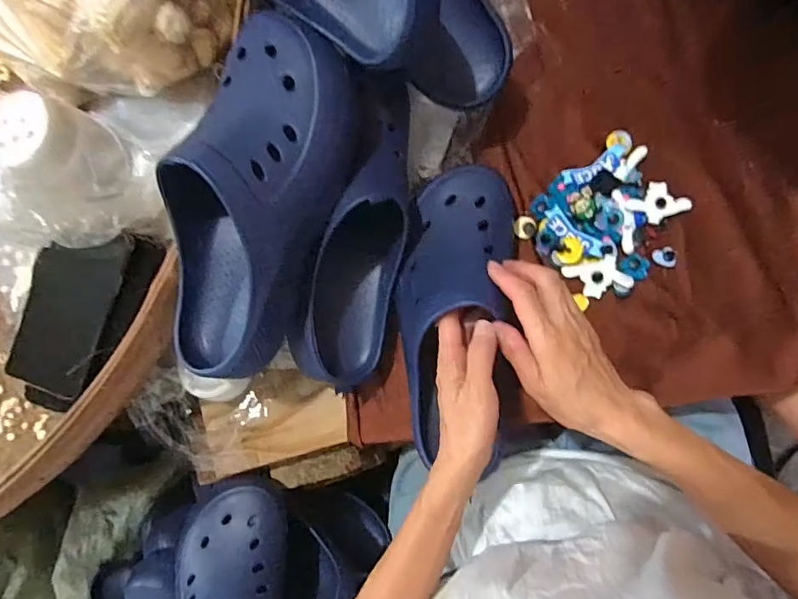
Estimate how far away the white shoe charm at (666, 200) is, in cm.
46.6
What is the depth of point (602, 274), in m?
0.46
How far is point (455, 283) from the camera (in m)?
0.40
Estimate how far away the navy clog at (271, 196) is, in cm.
38.1
